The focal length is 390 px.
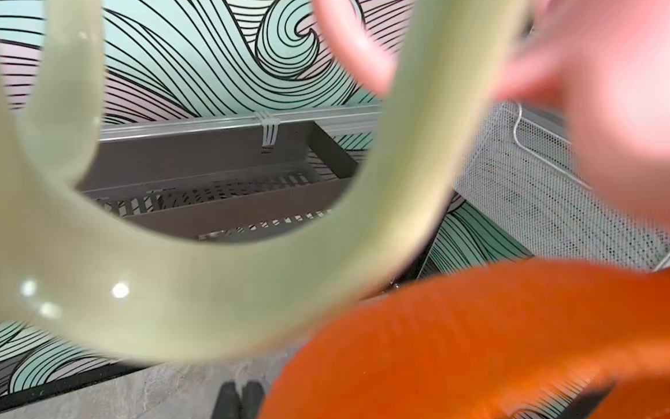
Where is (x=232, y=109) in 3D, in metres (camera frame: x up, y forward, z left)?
(0.120, 0.476, 0.133)

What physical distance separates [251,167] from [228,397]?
427 mm

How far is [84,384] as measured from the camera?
0.56 m

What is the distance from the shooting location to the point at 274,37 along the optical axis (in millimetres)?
453

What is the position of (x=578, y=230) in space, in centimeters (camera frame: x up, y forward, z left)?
(-1.8, 54.6, -27.4)

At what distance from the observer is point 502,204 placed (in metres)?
0.62

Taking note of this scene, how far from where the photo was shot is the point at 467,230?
785mm

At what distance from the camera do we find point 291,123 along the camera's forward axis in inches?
19.54

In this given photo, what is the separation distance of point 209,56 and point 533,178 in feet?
1.44

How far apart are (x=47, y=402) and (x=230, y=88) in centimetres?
51.3

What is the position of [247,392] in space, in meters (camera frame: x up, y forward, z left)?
(-0.037, 0.086, 0.020)

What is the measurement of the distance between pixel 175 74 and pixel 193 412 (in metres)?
0.47

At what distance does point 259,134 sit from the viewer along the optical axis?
0.48 metres

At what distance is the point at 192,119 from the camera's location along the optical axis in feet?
1.45

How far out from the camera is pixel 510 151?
23.33 inches

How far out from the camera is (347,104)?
22.61 inches
